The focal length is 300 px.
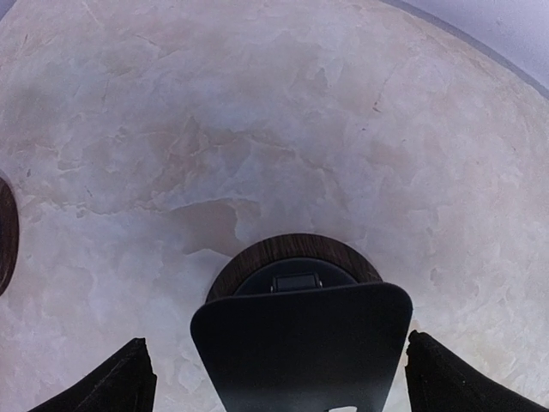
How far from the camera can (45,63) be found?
0.561 ft

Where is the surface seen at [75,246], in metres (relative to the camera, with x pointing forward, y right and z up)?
(0.148, -0.116, -0.023)

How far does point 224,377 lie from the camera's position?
0.285 ft

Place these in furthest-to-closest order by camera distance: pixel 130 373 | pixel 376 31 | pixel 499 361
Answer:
pixel 376 31 → pixel 499 361 → pixel 130 373

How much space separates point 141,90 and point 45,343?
170 millimetres

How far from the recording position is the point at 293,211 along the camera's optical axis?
15.1cm

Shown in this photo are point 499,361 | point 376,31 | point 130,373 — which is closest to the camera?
point 130,373

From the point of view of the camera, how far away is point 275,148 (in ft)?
0.514

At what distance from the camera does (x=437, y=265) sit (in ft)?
0.478

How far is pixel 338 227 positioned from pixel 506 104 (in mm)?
157

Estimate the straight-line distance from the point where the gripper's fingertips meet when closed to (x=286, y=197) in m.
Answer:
0.080

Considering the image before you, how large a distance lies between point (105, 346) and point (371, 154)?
0.182 meters

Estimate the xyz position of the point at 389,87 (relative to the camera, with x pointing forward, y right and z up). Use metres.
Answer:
(0.163, 0.068, 0.071)

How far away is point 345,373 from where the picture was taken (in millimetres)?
88

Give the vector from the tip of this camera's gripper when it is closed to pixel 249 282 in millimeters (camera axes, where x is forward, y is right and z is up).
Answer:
(48, -14, 14)

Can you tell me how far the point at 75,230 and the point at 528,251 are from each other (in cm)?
28.0

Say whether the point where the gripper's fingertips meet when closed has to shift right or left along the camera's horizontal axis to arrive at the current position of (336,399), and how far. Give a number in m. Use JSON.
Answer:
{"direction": "right", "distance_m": 0.021}

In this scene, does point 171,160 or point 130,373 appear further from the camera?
point 171,160

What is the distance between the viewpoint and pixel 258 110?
0.526ft

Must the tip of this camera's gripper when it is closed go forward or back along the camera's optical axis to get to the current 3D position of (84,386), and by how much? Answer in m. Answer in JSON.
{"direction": "back", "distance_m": 0.035}

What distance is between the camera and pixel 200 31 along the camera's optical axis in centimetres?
17.1

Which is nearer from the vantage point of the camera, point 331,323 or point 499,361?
point 331,323

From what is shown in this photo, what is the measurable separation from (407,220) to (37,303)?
22.5 cm

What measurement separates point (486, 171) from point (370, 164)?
80 mm

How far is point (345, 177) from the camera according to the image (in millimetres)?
154

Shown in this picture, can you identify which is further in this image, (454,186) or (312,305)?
(454,186)

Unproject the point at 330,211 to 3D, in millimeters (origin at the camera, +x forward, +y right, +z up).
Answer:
(151, 28, -3)
